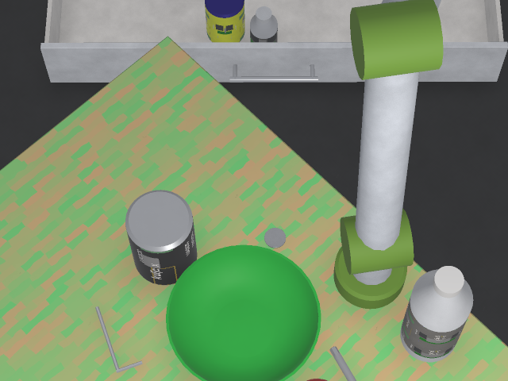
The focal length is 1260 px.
Operator: I want to know how far the coin at (275, 237) is from the camera. Reply in plain English.
Robot: It's 1.48 metres away.
Operator: Which one's further back, the point at (374, 70) or the hex key at (110, 346)? Reply in plain English.
Robot: The hex key at (110, 346) lies farther out.
Operator: Tell me how far it is between the can at (161, 236) and the bottle at (436, 314). Reply in plain English.
Robot: I get 0.31 metres.
